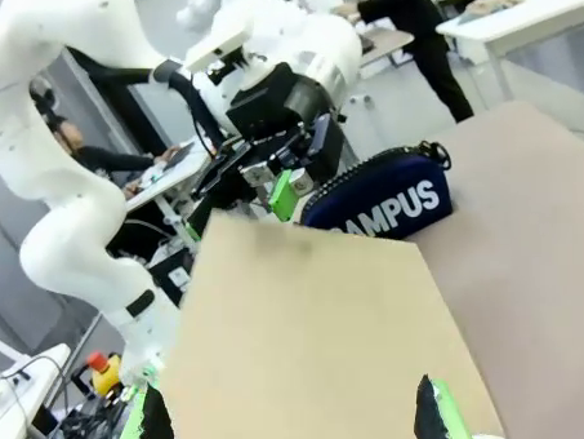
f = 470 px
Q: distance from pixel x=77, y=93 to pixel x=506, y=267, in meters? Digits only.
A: 5.18
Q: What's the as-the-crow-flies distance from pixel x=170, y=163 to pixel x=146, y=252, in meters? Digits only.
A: 0.53
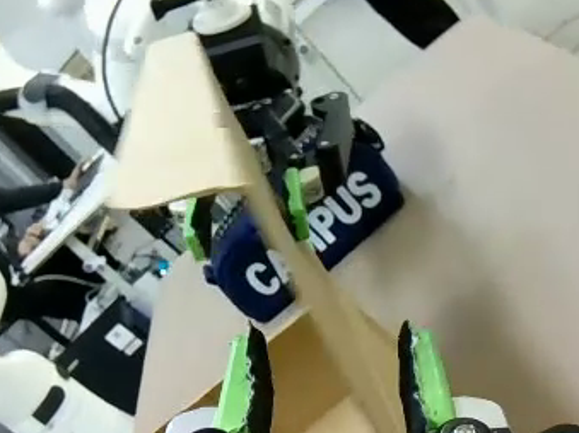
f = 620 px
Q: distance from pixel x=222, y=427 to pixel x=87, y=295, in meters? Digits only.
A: 2.39
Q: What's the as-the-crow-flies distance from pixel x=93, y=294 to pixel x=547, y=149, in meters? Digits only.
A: 2.14
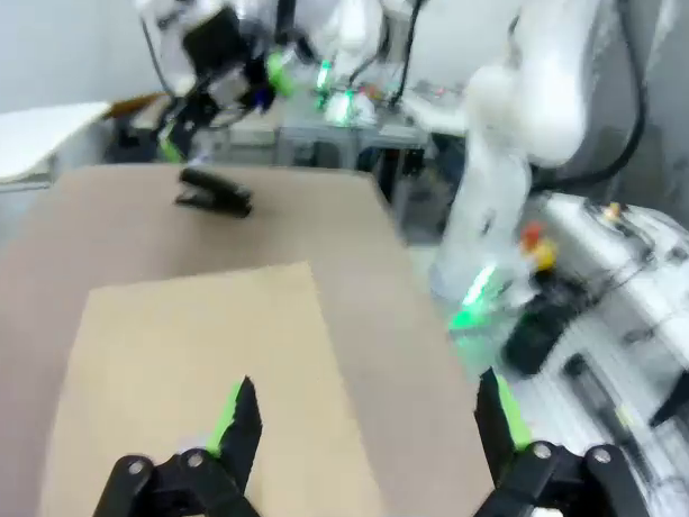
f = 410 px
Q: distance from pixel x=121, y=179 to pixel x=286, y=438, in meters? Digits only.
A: 0.60
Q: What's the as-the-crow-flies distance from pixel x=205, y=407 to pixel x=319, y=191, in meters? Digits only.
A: 0.51
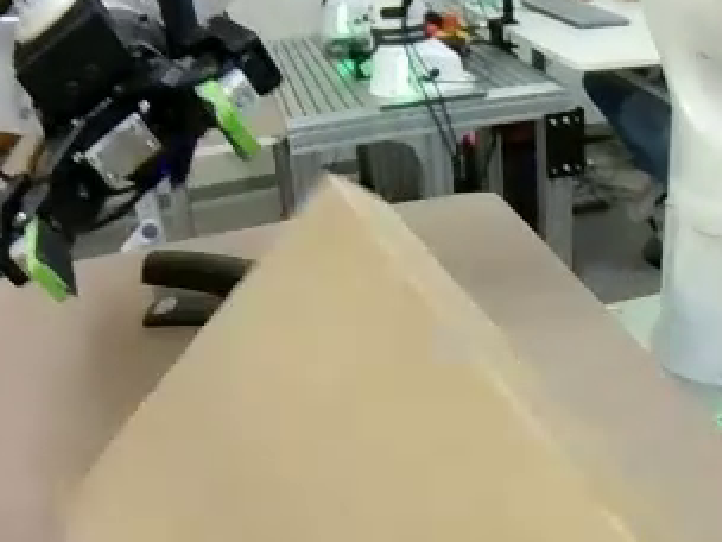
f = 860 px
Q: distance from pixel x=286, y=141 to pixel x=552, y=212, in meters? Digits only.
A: 0.61
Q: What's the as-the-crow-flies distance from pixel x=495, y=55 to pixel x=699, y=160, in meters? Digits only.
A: 1.34
